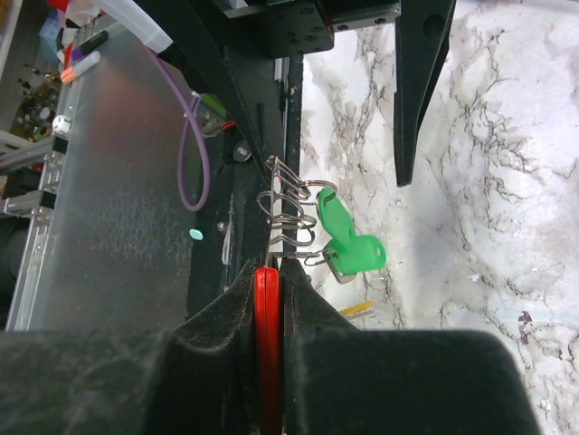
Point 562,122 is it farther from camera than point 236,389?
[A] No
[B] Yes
[B]

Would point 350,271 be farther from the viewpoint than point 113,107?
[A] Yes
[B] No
[B]

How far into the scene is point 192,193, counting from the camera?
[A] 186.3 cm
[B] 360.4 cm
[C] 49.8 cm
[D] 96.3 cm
[C]

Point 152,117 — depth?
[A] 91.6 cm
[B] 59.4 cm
[B]

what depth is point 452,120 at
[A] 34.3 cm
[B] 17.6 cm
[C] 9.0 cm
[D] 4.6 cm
[A]

